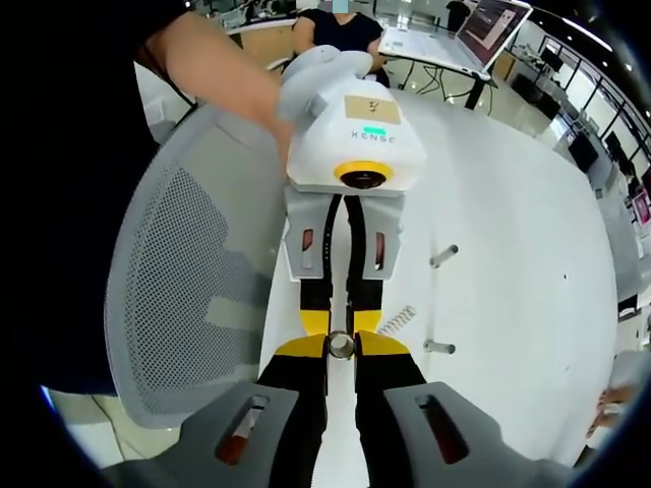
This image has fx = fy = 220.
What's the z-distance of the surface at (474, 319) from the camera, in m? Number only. 0.240
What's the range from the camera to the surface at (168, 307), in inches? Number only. 6.4
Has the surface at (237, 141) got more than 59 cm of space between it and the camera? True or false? False.
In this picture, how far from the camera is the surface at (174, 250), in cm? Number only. 17.6
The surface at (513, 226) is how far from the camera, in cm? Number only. 30.1
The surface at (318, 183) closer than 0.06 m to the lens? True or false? False.
